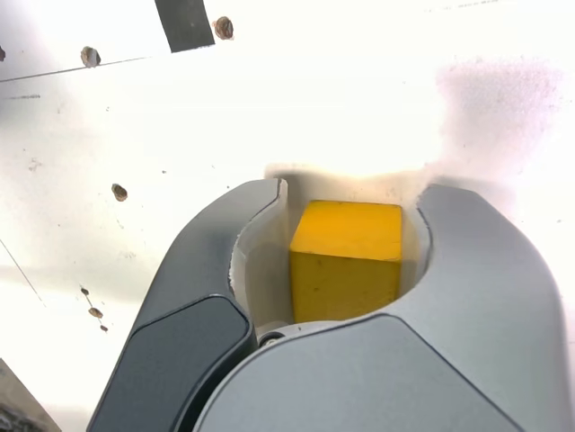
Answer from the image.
Check the photo: how much farther is the point at x=252, y=176 than the narrow black strip @ x=184, y=23? Don't use digits.
Three centimetres
Quick one: depth of the yellow cube @ x=347, y=260? Don't use digits.
Twelve centimetres
closest to cam between the point at x=66, y=322 and the point at x=244, y=88?
The point at x=244, y=88
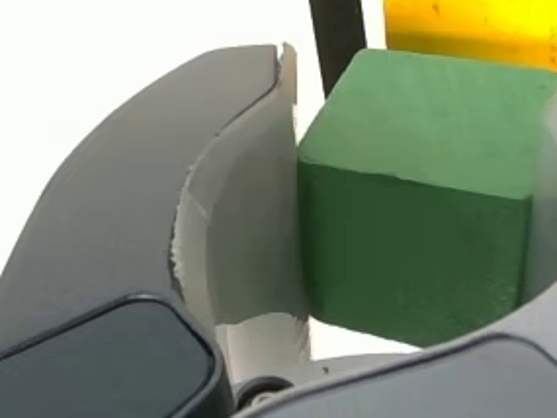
Check the photo: how much farther is the point at x=94, y=36 than the green cube @ x=421, y=190? Don't use digits.
Seventeen centimetres
Quick one: depth of the point at x=325, y=16? Don't use digits.
Twenty-six centimetres
closest to cam between the point at x=26, y=342 and the point at x=8, y=145?
The point at x=26, y=342
